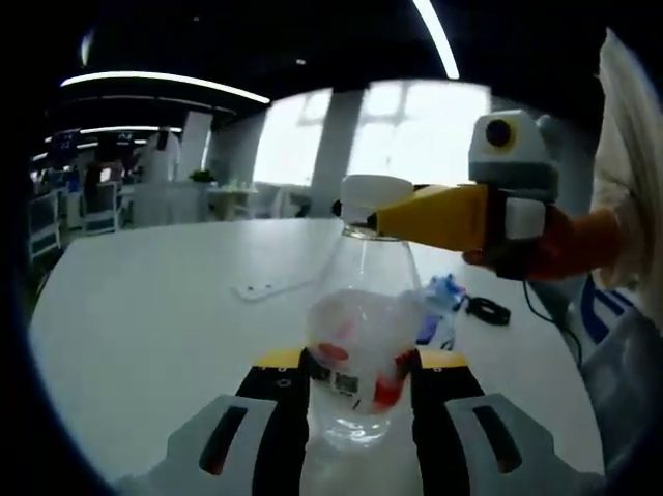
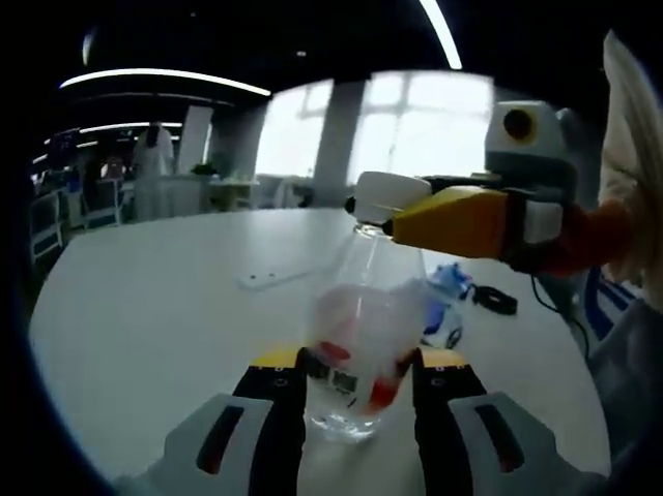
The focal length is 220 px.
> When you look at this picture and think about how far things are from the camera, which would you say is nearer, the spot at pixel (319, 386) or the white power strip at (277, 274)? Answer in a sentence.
The spot at pixel (319, 386) is nearer.
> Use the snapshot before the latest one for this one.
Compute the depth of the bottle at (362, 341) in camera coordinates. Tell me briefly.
Estimated at 8.6 centimeters.
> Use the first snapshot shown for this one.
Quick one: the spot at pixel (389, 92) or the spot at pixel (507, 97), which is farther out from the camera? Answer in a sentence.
The spot at pixel (389, 92) sits farther back.
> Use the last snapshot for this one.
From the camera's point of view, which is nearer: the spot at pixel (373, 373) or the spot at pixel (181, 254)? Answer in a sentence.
It looks like the spot at pixel (373, 373) is nearer.
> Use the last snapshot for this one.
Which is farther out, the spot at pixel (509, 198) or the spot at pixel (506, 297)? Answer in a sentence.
The spot at pixel (506, 297) is the more distant one.
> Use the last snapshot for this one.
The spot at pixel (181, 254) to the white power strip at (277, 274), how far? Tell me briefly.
About 22.3 centimeters, straight-line.
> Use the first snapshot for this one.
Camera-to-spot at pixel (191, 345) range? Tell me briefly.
18.5 centimeters, roughly.
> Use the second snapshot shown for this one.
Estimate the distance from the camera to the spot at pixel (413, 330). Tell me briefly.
Roughly 9.1 centimeters.
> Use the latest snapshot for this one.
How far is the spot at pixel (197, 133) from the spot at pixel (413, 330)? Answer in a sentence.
That's roughly 589.9 centimeters.
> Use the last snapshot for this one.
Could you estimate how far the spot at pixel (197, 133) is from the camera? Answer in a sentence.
The spot at pixel (197, 133) sits about 364.4 centimeters away.
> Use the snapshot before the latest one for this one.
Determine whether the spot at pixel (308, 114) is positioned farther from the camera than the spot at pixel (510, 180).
yes
